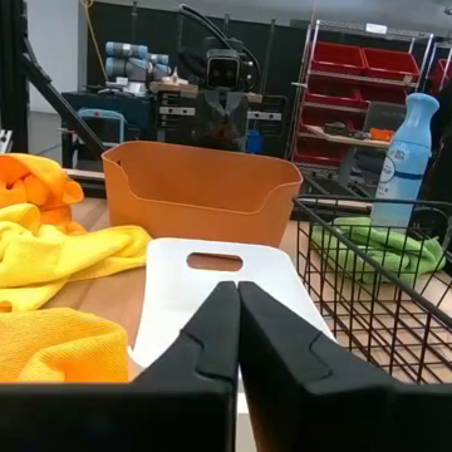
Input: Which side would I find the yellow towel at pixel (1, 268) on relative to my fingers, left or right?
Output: Left.
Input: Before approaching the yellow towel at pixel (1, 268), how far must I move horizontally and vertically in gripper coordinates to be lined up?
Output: Left 20.7 cm, down 12.1 cm.
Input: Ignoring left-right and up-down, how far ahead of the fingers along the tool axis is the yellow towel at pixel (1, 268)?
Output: 26.2 cm.
